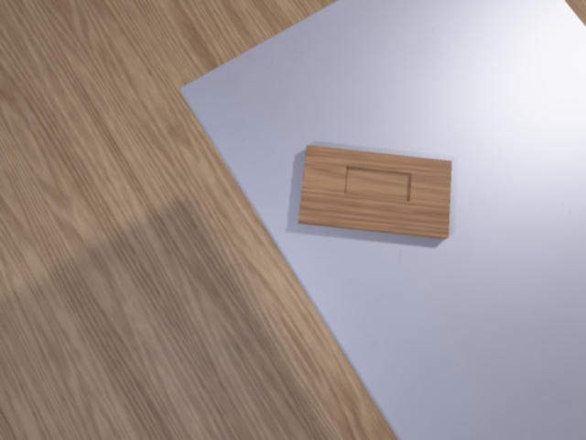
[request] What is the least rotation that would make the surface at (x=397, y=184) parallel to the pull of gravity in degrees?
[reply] 90 degrees
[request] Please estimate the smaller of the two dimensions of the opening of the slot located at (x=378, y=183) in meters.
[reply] 0.04 metres
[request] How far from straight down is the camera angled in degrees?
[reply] 11 degrees
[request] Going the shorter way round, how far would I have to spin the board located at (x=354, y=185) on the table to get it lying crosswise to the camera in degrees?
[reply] 6 degrees
